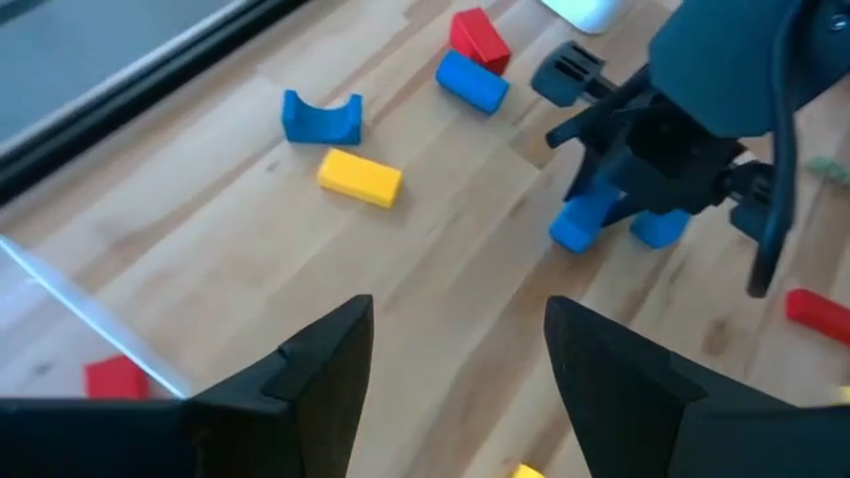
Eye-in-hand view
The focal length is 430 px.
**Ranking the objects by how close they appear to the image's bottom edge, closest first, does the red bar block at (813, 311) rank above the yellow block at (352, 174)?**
yes

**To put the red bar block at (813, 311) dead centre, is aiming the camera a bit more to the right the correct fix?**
yes

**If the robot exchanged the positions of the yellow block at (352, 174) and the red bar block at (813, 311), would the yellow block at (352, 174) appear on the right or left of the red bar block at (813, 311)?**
right

